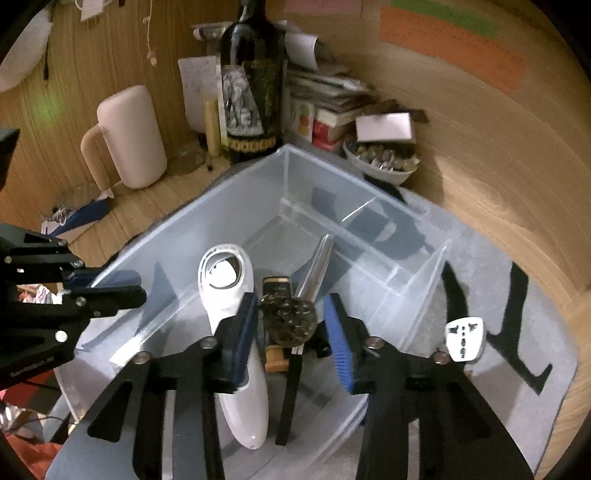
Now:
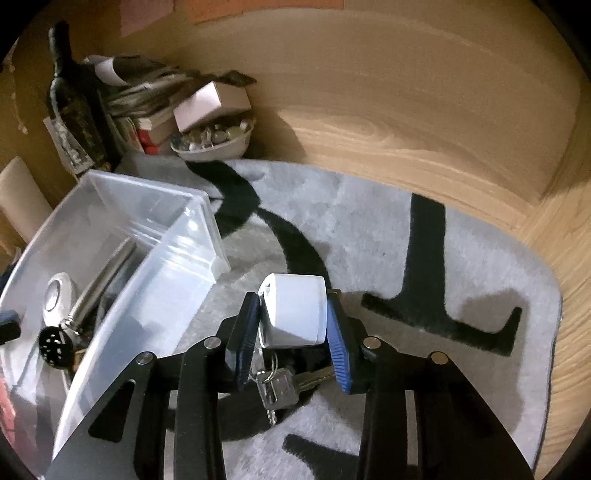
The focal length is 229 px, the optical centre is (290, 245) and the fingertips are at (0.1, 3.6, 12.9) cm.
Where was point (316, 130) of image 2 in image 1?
[461, 185]
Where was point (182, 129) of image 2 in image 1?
[361, 139]
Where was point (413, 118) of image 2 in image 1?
[529, 202]
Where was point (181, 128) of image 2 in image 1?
[360, 138]
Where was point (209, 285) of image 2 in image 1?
[398, 299]
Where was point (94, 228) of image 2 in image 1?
[265, 203]
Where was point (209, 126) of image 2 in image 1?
[388, 148]
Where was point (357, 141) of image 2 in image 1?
[485, 206]
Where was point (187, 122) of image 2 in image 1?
[371, 136]
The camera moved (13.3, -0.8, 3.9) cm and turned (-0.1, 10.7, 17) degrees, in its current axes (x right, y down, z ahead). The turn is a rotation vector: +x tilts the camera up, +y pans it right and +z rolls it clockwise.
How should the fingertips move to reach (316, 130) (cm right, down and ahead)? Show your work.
Match in image 1: (461, 185)
Lens distortion: too large to triangulate
Estimated depth ≈ 26.7 cm
Right of the camera ≈ 3.4 cm
Down from the camera ≈ -14.9 cm
Offset = (right, down, depth) - fingertips = (3.4, -14.9, 26.7) - (0.1, 3.6, 12.9) = (3.3, -18.5, 13.8) cm
If I closed now, would that point be between the fingertips? no
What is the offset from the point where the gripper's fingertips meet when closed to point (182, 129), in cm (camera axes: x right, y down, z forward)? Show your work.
Match in image 1: (361, 139)
Lens distortion: too large to triangulate
Estimated depth ≈ 23.5 cm
Right of the camera ≈ -13.4 cm
Down from the camera ≈ -14.4 cm
Offset = (right, down, depth) - fingertips = (-13.4, -14.4, 23.5) - (0.1, 3.6, 12.9) = (-13.5, -18.0, 10.6) cm
If I closed now, would that point be between the fingertips? no
